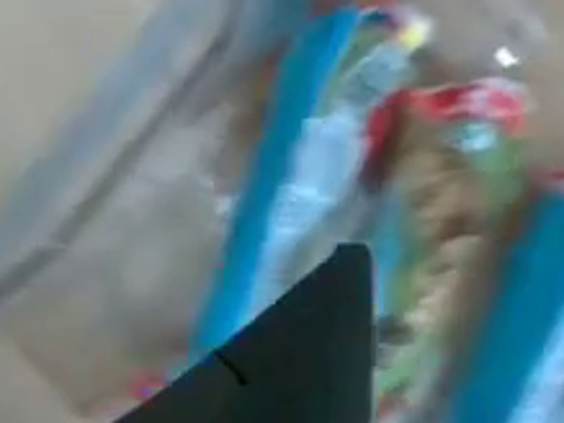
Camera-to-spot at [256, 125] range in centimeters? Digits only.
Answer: 23.5
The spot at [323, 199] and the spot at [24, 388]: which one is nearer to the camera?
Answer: spot at [323, 199]
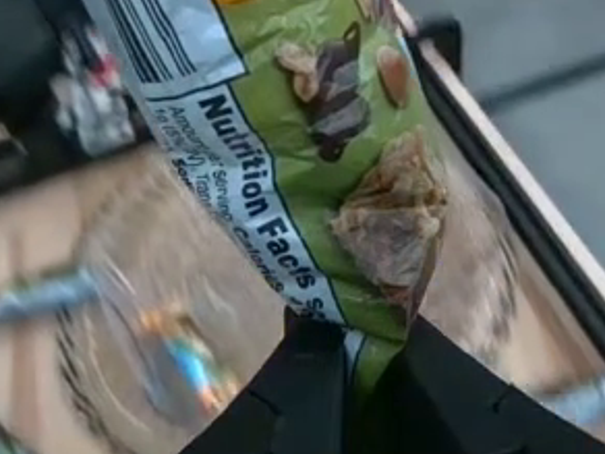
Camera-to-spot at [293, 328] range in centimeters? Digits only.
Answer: 9.4
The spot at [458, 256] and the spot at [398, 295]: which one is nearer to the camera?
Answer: spot at [398, 295]
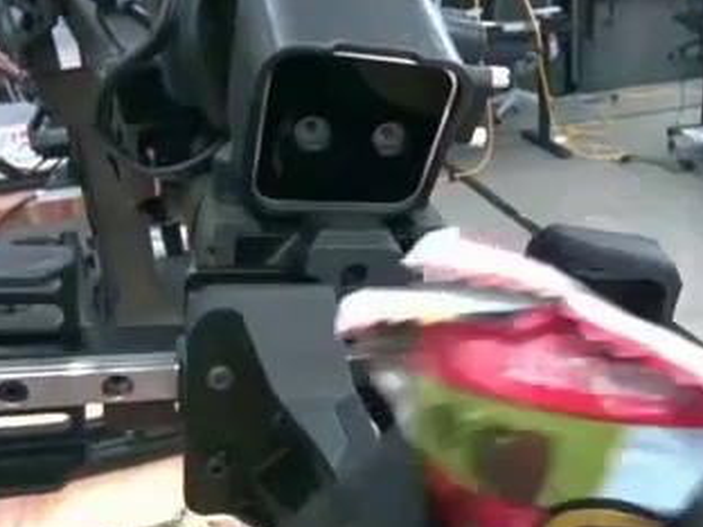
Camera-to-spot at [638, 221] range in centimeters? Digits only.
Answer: 358.7
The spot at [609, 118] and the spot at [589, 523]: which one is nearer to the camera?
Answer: spot at [589, 523]
